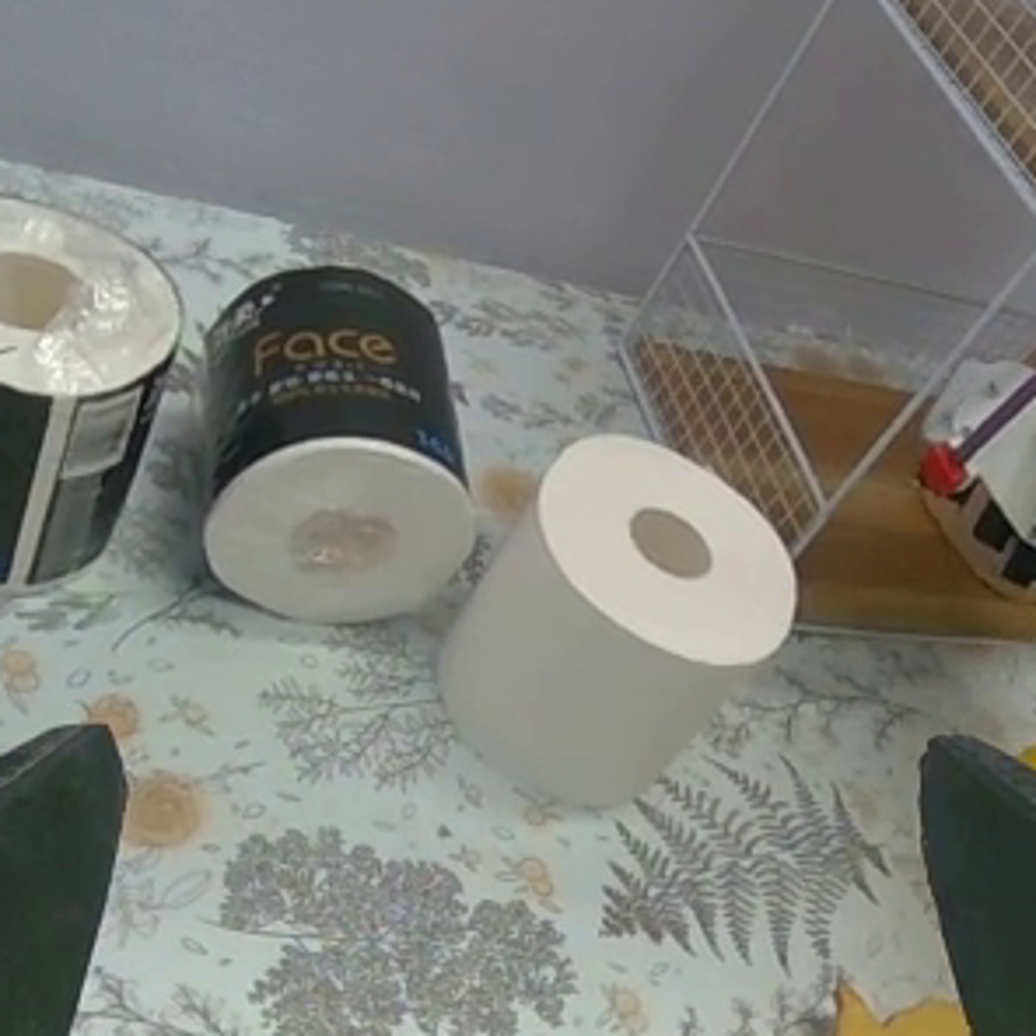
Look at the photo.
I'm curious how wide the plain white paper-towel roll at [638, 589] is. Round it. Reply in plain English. The width across the plain white paper-towel roll at [638, 589] works out to 10 centimetres.
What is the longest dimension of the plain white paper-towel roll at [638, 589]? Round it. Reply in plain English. The estimate for the length of the plain white paper-towel roll at [638, 589] is 14 centimetres.
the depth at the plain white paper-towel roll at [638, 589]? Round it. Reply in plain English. The plain white paper-towel roll at [638, 589] appears at a camera distance of 49 centimetres.
